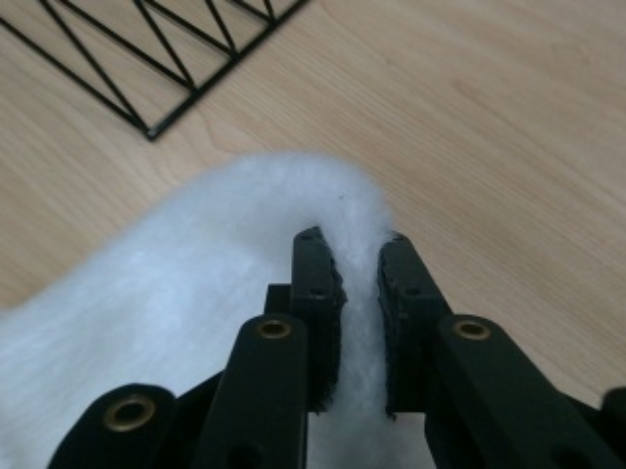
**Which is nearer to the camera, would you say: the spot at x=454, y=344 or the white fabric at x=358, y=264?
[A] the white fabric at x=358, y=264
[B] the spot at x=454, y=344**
[B]

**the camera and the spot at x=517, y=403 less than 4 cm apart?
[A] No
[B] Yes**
[A]

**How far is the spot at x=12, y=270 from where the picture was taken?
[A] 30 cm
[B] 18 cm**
[B]

